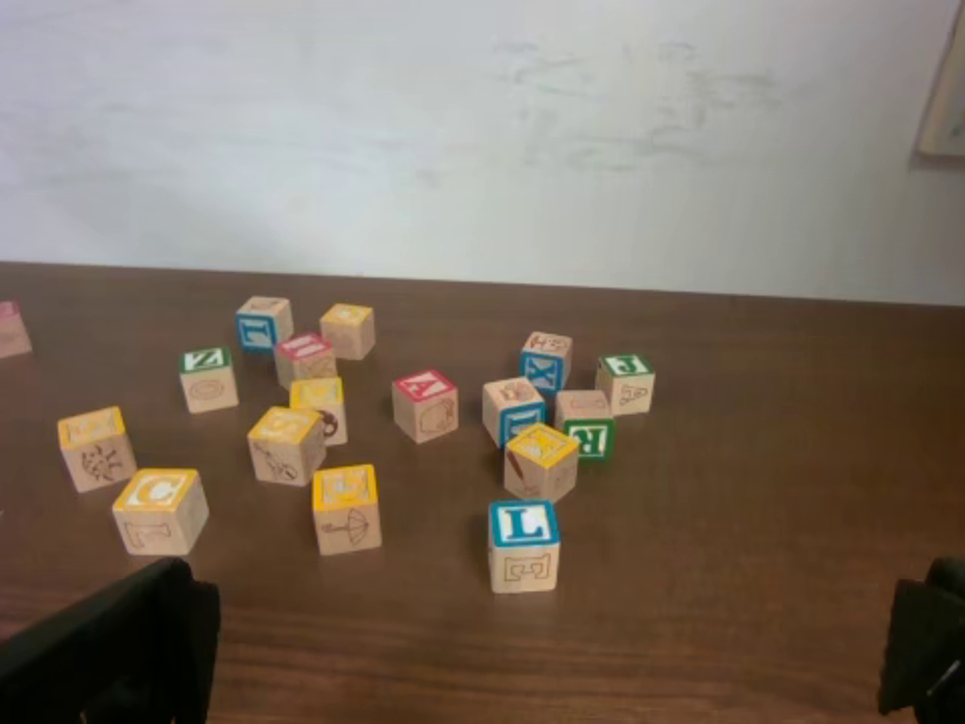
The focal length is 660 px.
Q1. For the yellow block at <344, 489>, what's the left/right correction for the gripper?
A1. Something like 8.8 cm left.

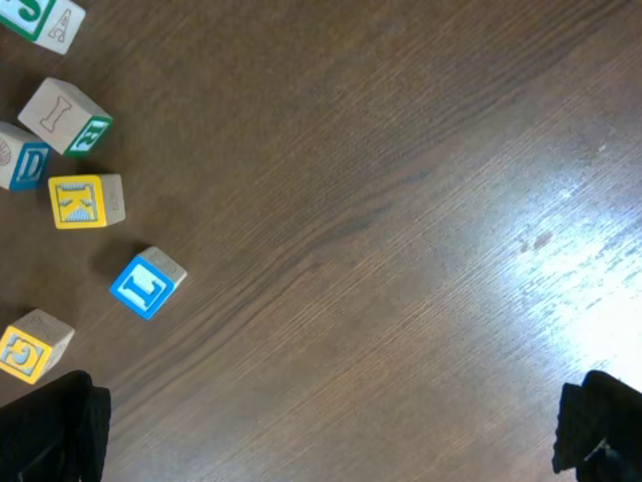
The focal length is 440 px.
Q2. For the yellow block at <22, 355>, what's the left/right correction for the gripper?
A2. Something like 18.4 cm left.

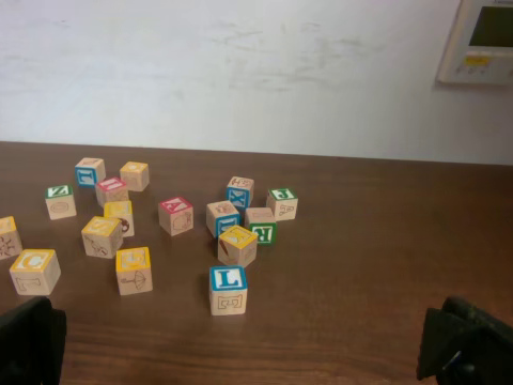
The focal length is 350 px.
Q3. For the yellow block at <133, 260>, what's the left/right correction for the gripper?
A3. Something like 8.8 cm left.

